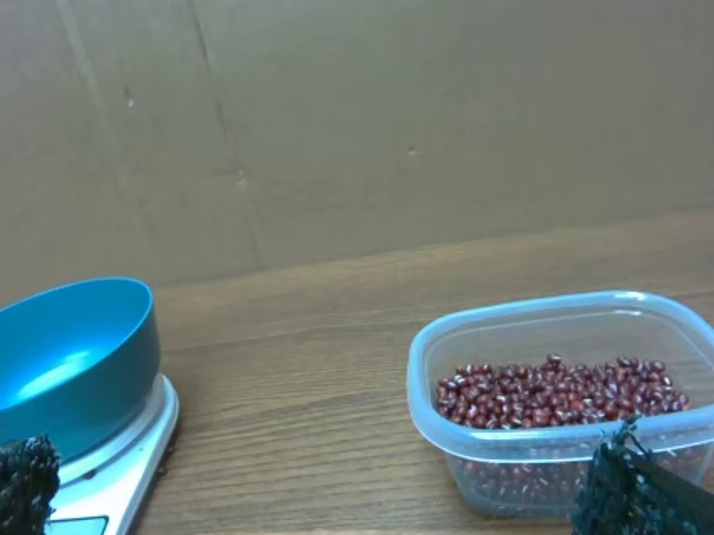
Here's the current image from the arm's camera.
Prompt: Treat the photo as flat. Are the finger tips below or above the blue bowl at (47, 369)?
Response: Below

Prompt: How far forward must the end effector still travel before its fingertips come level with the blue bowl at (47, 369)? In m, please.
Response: 0.29 meters

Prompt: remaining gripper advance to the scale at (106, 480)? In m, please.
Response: 0.19 meters

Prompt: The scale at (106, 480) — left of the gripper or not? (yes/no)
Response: Yes

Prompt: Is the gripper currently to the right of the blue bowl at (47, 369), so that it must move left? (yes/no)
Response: Yes

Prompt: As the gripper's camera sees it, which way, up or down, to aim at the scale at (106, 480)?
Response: Down

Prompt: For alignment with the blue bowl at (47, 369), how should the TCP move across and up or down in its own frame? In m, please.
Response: Left 0.23 meters, then down 0.19 meters

